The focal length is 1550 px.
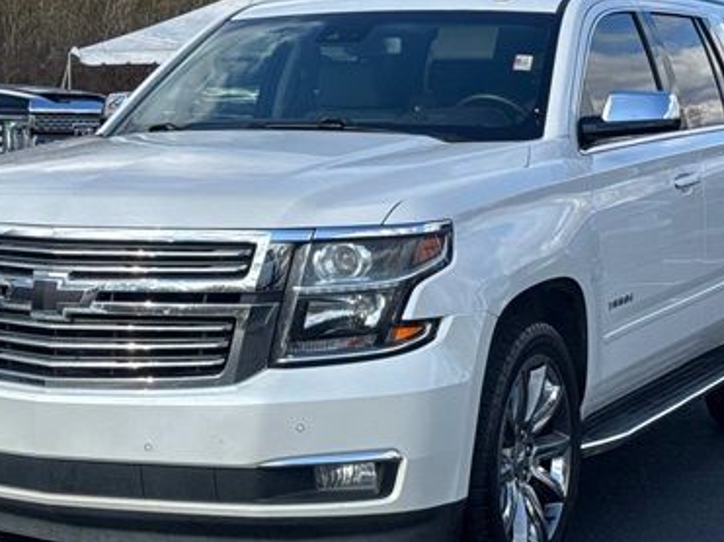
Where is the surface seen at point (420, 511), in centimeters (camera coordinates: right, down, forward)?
(16, 66, 424)

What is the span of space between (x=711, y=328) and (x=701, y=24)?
1.49 meters

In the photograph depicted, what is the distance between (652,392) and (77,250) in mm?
2678

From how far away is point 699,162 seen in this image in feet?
20.7

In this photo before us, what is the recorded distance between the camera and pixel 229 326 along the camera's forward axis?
4121 millimetres

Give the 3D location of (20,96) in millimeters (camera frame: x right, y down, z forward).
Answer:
(-2394, -1224, 10811)

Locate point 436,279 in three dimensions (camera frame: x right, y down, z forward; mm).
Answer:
(203, 24, 4237)

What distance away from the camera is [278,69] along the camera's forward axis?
6.00 metres

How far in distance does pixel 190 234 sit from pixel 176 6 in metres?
35.5

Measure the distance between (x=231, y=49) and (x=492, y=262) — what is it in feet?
7.20

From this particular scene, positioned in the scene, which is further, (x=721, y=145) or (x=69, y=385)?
(x=721, y=145)

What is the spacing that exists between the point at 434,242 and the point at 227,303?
60 centimetres

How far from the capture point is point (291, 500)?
4.14 metres

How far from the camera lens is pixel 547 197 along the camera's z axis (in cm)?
494

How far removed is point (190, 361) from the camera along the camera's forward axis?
13.6 ft

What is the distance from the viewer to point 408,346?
418 cm

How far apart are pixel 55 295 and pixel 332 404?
825 mm

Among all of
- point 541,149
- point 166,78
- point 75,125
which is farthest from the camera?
point 75,125

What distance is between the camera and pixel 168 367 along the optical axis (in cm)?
416

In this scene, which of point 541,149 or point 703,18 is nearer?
point 541,149

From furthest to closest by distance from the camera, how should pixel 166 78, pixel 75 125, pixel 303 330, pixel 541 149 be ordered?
pixel 75 125
pixel 166 78
pixel 541 149
pixel 303 330

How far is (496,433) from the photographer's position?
450cm

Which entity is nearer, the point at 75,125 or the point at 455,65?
the point at 455,65
